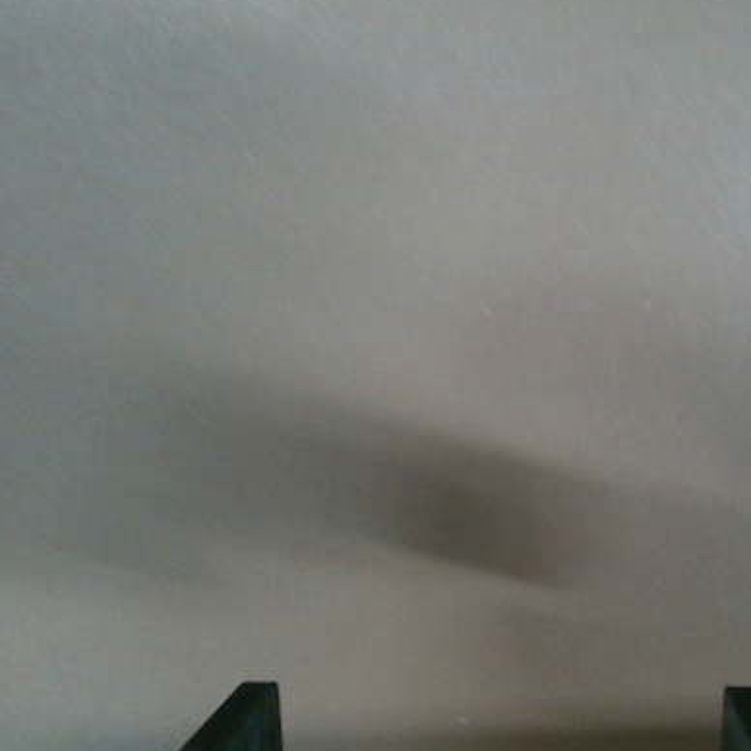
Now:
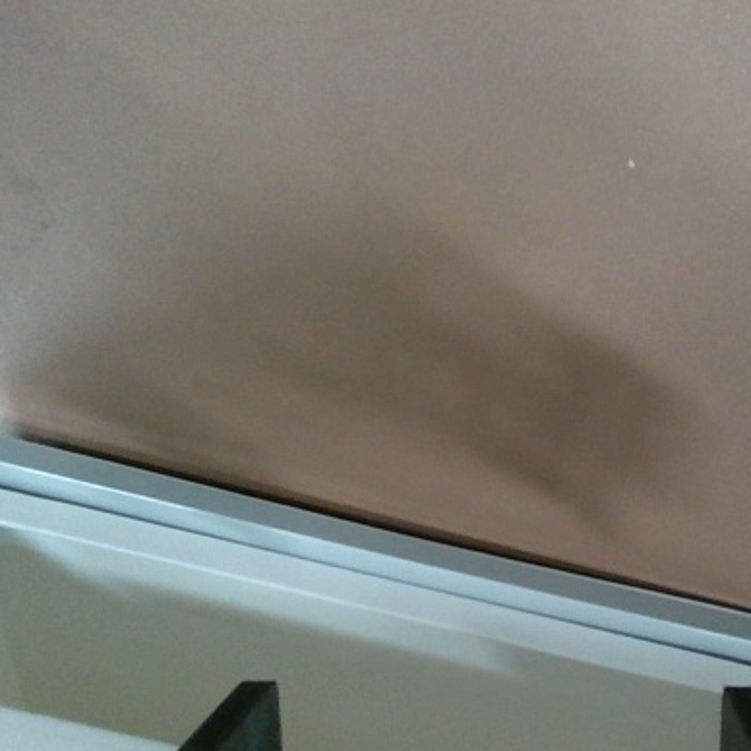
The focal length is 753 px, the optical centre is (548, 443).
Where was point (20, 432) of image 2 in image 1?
out of view
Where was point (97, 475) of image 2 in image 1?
out of view
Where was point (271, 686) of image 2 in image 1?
on the gripper
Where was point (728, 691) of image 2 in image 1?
on the gripper
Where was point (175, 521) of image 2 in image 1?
out of view
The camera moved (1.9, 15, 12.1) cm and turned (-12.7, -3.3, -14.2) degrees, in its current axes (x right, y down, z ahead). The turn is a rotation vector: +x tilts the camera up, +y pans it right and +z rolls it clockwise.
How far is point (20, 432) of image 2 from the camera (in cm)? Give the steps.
In image 1: out of view, so can't triangulate
Depth by eye: about 21.9 cm
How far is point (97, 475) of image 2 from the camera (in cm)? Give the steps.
In image 1: out of view, so can't triangulate
Depth by eye: about 20.8 cm
